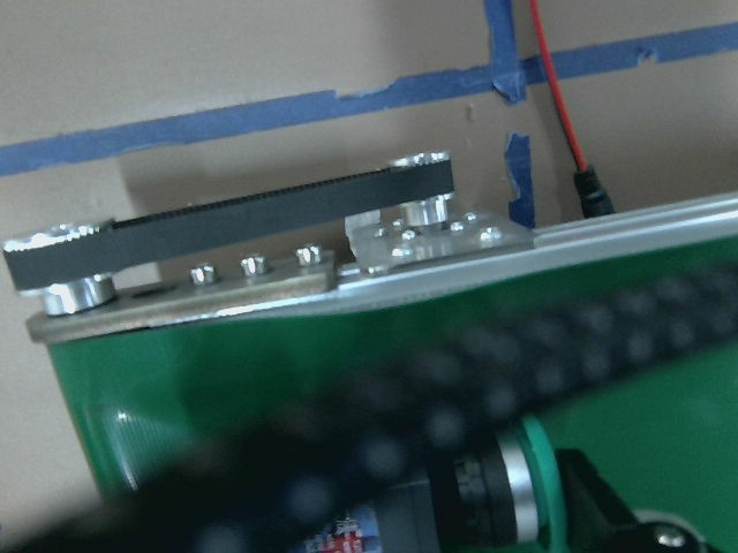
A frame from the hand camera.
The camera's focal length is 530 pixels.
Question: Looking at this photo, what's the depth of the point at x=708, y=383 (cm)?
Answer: The point at x=708, y=383 sits about 15 centimeters away.

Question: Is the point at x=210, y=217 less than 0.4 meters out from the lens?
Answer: Yes

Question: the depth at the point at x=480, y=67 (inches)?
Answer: The depth is 8 inches.

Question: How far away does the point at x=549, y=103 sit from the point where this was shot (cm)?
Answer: The point at x=549, y=103 sits about 20 centimeters away.

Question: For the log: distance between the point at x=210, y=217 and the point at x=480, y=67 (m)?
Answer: Close to 0.11 meters.

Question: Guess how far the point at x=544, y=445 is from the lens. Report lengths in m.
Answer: Somewhere near 0.14 meters.

